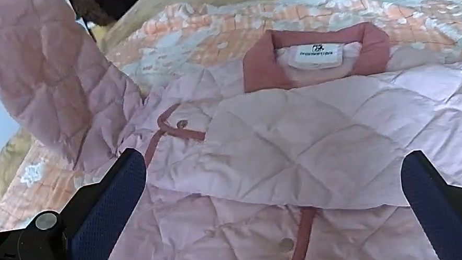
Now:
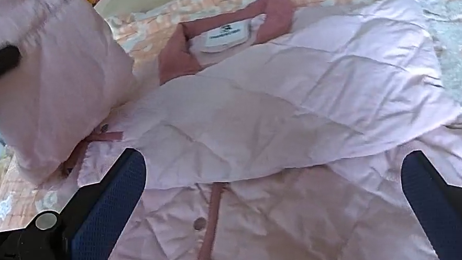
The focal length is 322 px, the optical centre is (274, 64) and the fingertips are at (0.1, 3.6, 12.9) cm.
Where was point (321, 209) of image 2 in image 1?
[414, 247]
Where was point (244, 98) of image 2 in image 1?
[348, 128]
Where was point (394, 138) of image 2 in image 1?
out of view
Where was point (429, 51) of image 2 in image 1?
out of view
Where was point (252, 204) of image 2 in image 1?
[347, 233]
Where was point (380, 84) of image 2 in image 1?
out of view
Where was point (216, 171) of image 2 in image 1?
[316, 196]
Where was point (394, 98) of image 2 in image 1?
out of view
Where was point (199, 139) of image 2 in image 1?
[298, 160]
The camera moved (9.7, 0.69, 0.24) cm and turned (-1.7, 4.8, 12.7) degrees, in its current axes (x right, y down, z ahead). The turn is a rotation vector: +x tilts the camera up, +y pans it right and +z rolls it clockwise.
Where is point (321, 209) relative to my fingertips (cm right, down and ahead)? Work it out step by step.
In image 1: (414, 247)
Lens distortion: too large to triangulate
Depth ≈ 24.5 cm
Right of the camera ≈ 3.9 cm
Down from the camera ≈ 11.9 cm
From the fingertips = (right, down, depth) − fingertips = (3.9, 11.9, 24.5) − (0.1, 3.6, 12.9) = (3.8, 8.3, 11.6) cm
If I closed now, would that point be between the fingertips? no
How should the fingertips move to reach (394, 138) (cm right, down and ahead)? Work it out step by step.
In image 1: out of view, so can't triangulate
Depth ≈ 25.6 cm
Right of the camera ≈ 10.2 cm
Down from the camera ≈ 6.3 cm
From the fingertips = (right, down, depth) − fingertips = (10.2, 6.3, 25.6) − (0.1, 3.6, 12.9) = (10.1, 2.7, 12.7) cm
If I closed now, would that point be between the fingertips? no
